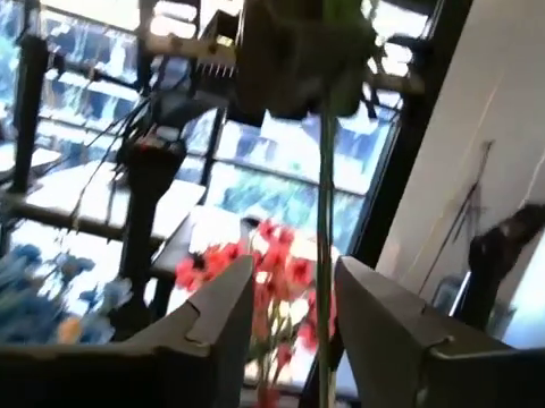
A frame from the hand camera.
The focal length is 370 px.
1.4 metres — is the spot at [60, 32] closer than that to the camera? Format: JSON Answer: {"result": false}
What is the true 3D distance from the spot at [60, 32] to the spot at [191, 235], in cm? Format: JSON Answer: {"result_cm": 251.9}
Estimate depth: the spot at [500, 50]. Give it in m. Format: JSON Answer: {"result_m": 2.586}
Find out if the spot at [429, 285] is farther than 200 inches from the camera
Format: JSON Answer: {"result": false}
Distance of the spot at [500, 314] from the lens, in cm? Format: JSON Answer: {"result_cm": 288.0}
